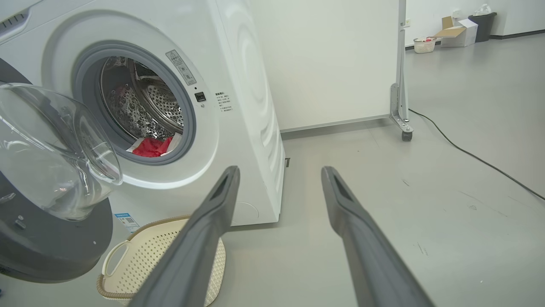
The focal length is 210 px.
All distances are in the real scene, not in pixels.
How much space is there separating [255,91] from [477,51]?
7.958 ft

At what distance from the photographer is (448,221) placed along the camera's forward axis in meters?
0.558

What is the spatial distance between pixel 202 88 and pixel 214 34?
0.380 ft

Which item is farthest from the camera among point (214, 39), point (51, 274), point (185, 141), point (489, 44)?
point (489, 44)

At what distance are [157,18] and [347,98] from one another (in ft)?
2.756

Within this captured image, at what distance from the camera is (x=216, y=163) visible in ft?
1.781

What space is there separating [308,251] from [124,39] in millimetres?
656

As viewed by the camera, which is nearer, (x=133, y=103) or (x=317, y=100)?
(x=133, y=103)

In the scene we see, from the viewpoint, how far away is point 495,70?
1383 millimetres

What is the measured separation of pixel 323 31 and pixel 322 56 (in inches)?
3.74

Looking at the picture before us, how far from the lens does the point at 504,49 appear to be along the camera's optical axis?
1727mm

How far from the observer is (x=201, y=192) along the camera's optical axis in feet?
1.974

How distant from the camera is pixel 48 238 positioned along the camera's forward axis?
0.911ft

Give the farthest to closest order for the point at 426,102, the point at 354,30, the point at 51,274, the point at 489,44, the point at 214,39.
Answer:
the point at 489,44, the point at 426,102, the point at 354,30, the point at 214,39, the point at 51,274

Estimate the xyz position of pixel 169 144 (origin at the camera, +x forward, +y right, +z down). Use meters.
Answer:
(0.622, -0.305, -0.017)

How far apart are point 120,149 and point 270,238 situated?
49.6cm

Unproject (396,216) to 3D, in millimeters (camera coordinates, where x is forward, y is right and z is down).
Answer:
(609, 365, 193)

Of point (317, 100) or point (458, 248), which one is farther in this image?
point (317, 100)

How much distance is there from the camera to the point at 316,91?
3.255 ft

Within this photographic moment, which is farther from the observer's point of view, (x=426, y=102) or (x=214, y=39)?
(x=426, y=102)

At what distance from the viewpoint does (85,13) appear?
0.380 metres

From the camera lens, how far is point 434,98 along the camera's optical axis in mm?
1227

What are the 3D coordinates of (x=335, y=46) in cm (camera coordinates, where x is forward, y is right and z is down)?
(87.5, 26.6, -43.6)
